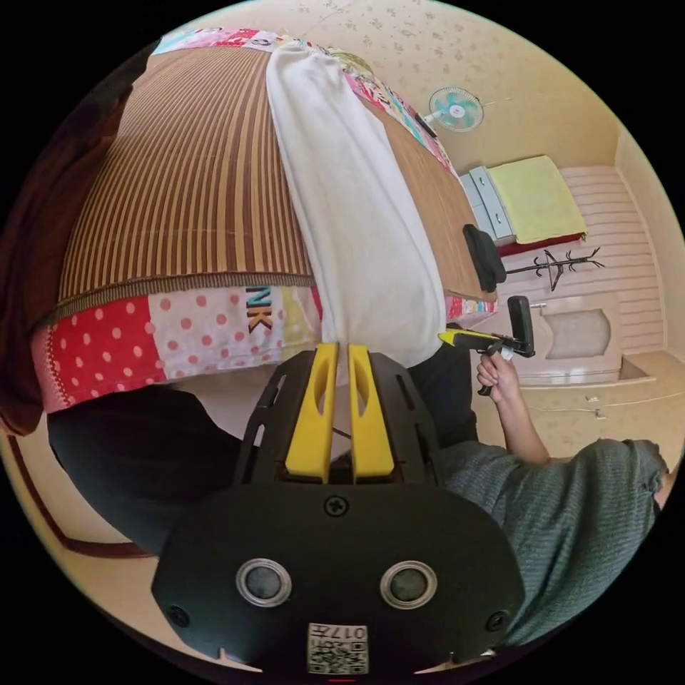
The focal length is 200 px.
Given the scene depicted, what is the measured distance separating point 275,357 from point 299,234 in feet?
0.57

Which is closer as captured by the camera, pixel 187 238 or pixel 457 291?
pixel 187 238

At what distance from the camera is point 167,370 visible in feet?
0.56

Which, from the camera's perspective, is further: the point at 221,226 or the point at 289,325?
the point at 289,325

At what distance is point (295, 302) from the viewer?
0.26 metres

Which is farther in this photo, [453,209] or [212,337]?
[453,209]

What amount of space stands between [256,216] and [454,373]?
0.67 metres

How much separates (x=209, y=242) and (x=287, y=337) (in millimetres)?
155

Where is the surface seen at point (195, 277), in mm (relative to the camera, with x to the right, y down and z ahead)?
(-156, -76, 166)

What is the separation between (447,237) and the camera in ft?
2.28

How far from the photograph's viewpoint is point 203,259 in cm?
17.0

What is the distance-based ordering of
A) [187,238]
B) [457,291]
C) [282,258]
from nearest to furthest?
[187,238] → [282,258] → [457,291]

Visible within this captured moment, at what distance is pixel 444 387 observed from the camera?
589 mm

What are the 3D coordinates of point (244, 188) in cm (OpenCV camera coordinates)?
(-13.4, -21.5, 19.4)

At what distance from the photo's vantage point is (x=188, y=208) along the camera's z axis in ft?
0.50

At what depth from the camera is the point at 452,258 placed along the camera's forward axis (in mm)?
707

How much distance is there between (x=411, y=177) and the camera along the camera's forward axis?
0.55m

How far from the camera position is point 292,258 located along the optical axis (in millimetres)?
244

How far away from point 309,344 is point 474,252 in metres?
1.15

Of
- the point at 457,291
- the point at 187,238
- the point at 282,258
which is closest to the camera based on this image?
the point at 187,238

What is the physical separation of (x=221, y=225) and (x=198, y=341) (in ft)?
0.45

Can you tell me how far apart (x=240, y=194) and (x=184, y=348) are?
0.20 m

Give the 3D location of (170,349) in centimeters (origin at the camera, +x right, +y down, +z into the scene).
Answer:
(-18.5, -0.1, 16.6)
